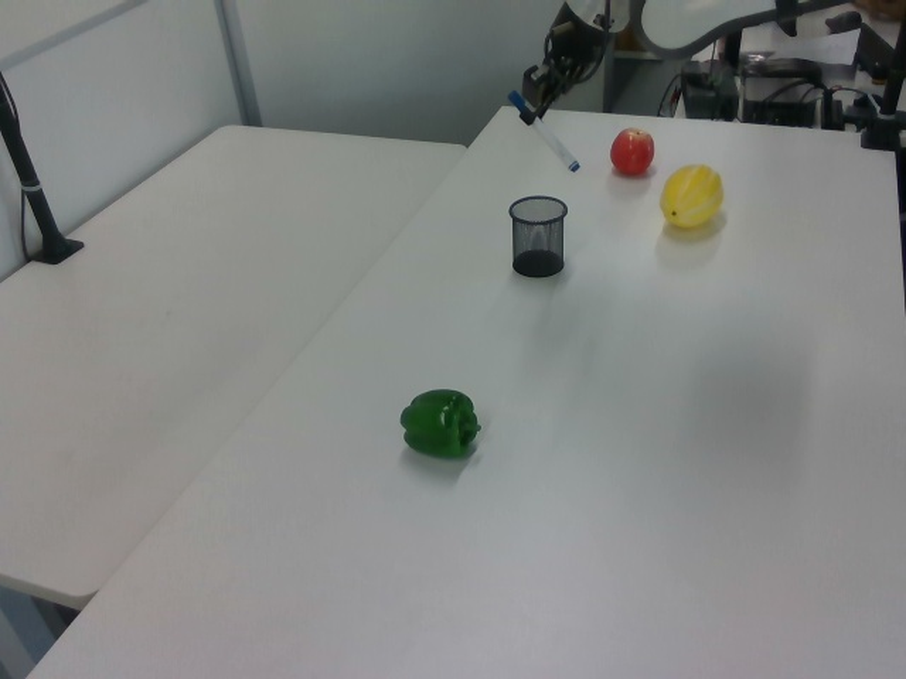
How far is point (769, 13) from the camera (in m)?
0.875
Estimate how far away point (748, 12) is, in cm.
88.0
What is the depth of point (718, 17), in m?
0.891
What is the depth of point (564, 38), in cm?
107.2
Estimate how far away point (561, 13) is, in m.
1.072
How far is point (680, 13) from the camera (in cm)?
89.5
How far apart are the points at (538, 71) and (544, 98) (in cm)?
5.7
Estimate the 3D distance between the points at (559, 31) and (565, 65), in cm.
5.0
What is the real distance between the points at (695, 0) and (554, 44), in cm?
23.6
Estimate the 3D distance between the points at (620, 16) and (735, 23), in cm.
17.5
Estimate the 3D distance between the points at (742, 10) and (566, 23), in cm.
24.4
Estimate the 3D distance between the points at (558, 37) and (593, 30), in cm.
4.5
